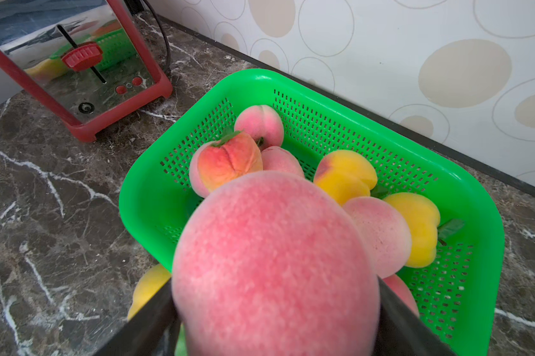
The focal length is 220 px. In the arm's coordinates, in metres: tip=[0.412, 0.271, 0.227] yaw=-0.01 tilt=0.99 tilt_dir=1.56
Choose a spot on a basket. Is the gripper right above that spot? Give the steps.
Basket: pixel (454, 287)
Where the gripper would land: (275, 285)
Offset right in the picture ≈ 0.179 m
Offset up in the picture ≈ 0.004 m
Picture right, in the arm's axes = (cos(yaw), sin(yaw)) = (cos(-0.01), sin(-0.01)) = (1.000, -0.010)
Picture up, in the arm's axes = (-sin(yaw), cos(yaw)) = (0.010, 1.000)
Move = offset right * picture right + offset up * picture up = 0.179 * (1.000, -0.010) + 0.004 * (0.010, 1.000) = (0.179, 0.002) m
Target = tip + move = (0.412, 0.271) + (0.179, 0.002) = (0.591, 0.273) m
Distance to move = sqrt(0.179^2 + 0.002^2) = 0.179 m
Lined up (within 0.02 m)? 0.179 >= 0.02, so no
